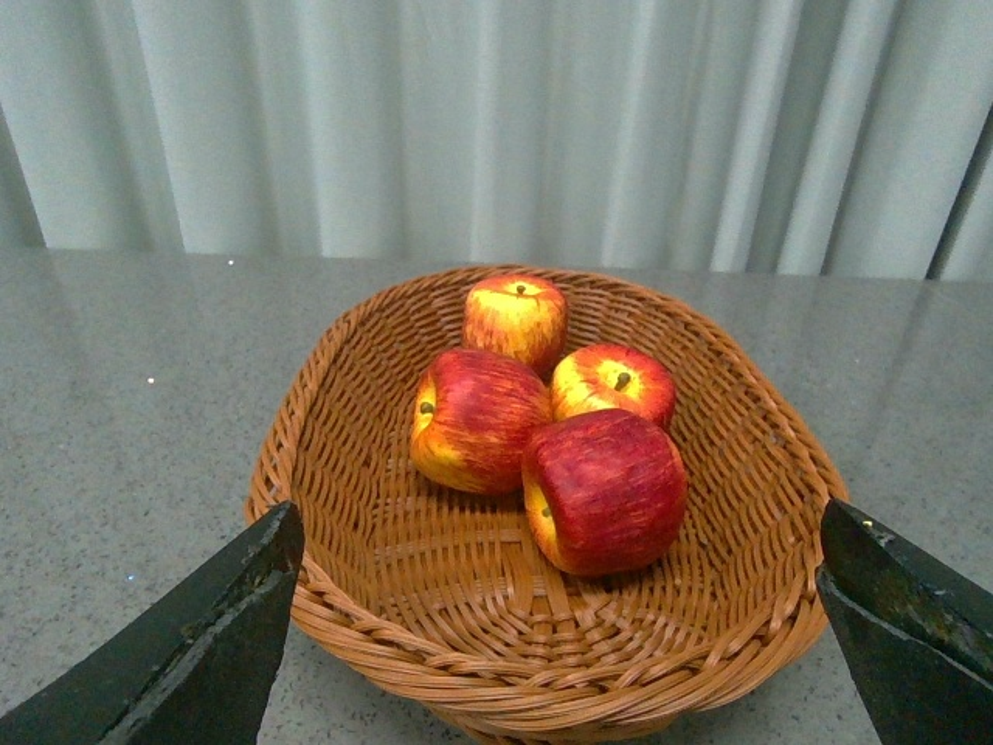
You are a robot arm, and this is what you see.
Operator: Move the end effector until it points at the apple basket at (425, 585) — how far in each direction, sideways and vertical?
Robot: 2in to the left / 5in down.
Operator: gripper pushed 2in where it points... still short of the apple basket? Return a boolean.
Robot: True
